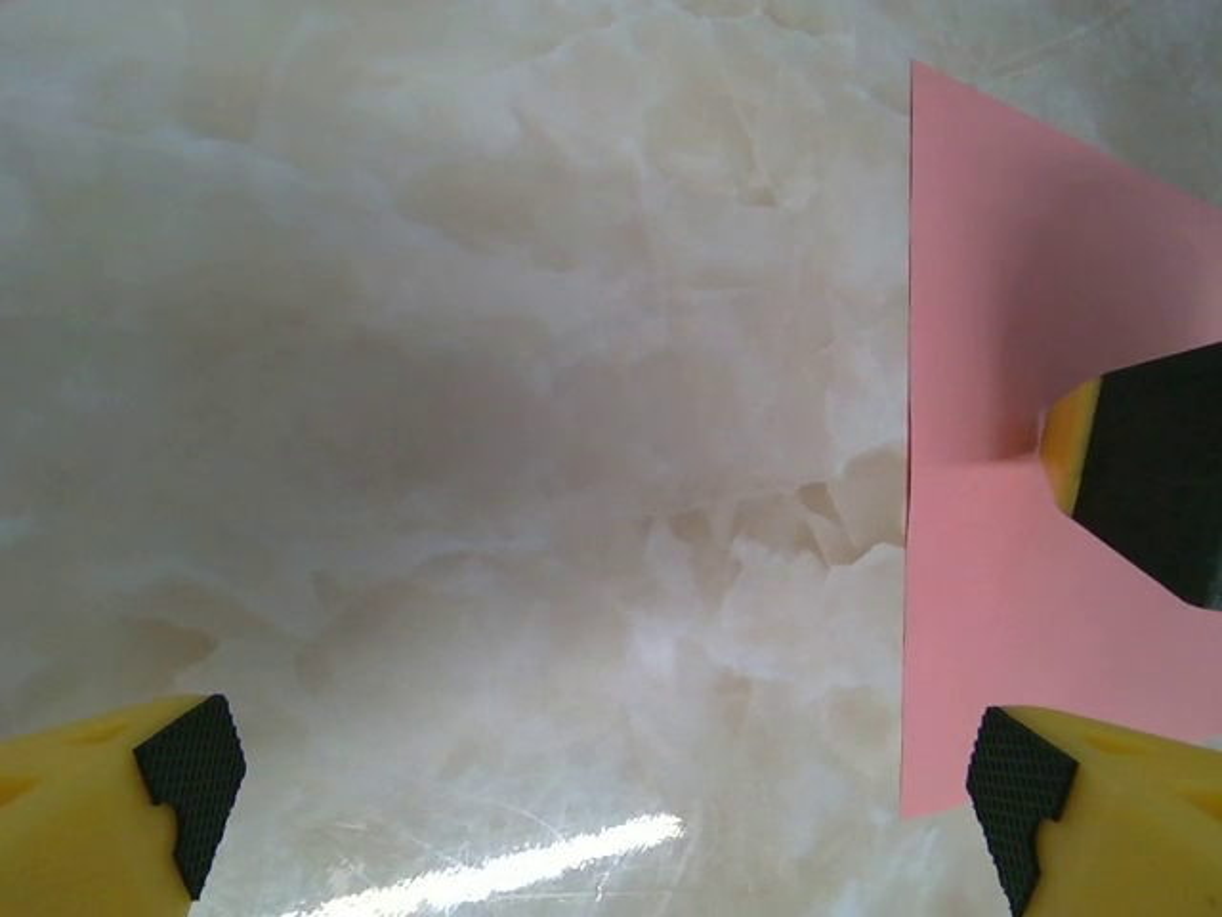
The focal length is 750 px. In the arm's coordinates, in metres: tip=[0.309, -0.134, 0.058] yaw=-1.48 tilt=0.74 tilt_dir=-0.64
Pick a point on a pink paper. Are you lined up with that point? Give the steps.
Pink paper: pixel (1066, 268)
Where the gripper would land if lowered straight down: (468, 673)
Gap right in the image ≈ 0.190 m
Gap up in the image ≈ 0.105 m
Image right, in the arm's axes = (cos(yaw), sin(yaw)) = (cos(-1.48), sin(-1.48)) = (0.091, -0.996)
Image up, in the arm's axes = (-sin(yaw), cos(yaw)) = (0.996, 0.091)
Move = gap right × image right + gap up × image up = 0.190 × (0.091, -0.996) + 0.105 × (0.996, 0.091) = (0.122, -0.180) m
Goal = tip + move = (0.309, -0.134) + (0.122, -0.180) = (0.431, -0.314) m
Length of the move = √(0.122² + (-0.180)²) = 0.217 m
Lined up (within 0.02 m)? 0.217 ≥ 0.02, so no
